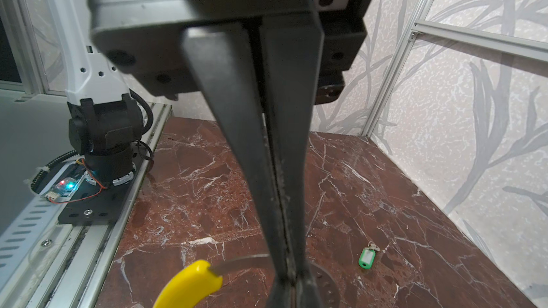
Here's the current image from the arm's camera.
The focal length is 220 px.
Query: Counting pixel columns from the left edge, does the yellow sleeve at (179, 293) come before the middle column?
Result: yes
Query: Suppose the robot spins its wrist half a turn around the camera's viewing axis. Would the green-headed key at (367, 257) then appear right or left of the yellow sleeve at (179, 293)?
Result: left
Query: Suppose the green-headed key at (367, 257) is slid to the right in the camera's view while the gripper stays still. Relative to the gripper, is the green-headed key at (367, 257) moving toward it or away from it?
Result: away from it
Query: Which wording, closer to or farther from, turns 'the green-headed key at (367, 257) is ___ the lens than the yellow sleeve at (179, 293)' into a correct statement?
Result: farther from
